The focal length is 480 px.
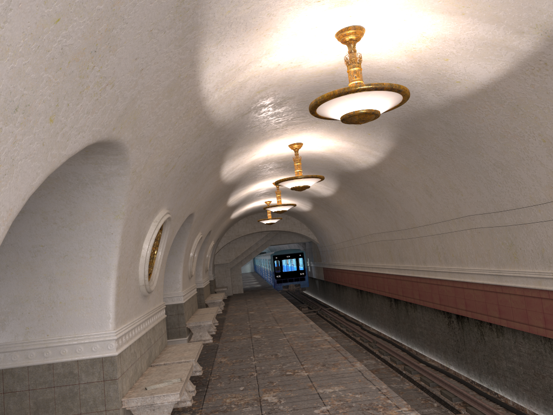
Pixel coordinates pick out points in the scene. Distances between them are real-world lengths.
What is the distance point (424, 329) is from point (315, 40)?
8847 mm

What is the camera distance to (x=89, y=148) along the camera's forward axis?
391 cm

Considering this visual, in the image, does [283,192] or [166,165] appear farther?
[283,192]

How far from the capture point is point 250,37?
4.25 metres

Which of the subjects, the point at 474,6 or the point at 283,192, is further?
the point at 283,192

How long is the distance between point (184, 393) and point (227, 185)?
18.5 ft

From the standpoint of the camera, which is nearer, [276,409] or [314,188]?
[276,409]

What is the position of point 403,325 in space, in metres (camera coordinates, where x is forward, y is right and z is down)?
(13.26, 3.51, 3.27)

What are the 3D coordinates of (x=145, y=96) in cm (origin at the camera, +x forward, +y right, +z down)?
(369, -101, -86)

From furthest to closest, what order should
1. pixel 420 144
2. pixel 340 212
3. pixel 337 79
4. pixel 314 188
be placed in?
pixel 340 212
pixel 314 188
pixel 420 144
pixel 337 79

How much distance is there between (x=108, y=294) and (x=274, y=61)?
3.02 m

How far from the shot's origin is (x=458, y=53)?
5.12 m

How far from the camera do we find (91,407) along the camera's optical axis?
494 cm

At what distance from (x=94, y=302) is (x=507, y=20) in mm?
4903

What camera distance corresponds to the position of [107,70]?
2919 millimetres

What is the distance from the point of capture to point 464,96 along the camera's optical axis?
5937 millimetres

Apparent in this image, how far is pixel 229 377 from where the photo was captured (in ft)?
24.8

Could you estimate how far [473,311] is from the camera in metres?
8.87

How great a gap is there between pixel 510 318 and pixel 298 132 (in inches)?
185

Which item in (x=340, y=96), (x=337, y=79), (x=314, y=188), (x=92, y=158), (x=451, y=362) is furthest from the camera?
(x=314, y=188)

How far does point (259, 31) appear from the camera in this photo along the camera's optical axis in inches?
167

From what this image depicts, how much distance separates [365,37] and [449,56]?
3.24 ft

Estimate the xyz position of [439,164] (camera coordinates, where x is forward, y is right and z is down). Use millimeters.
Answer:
(8077, 2746, -733)
